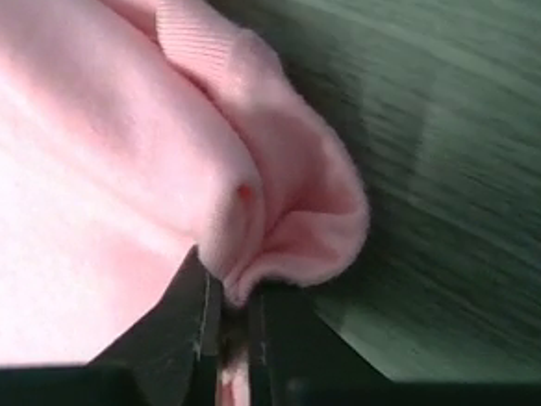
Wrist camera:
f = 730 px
- What's the depth of the surface at column 269, row 141 in this frame?
(1) 194 mm
(2) 124 mm
- (2)
- Check which of the surface at column 423, row 364 and the surface at column 501, row 225 is farther from the camera.
(1) the surface at column 501, row 225
(2) the surface at column 423, row 364
- (2)
- Could you check if the surface at column 262, row 145 is closer to the camera than 56 mm?
(1) Yes
(2) No
- (2)
- Are the camera and the surface at column 221, row 164 separated by more than 200 mm?
(1) No
(2) Yes
- (1)
- Can you tell how far the surface at column 323, row 169 is from the camera?
(1) 197 mm
(2) 123 mm
(3) 77 mm
- (2)
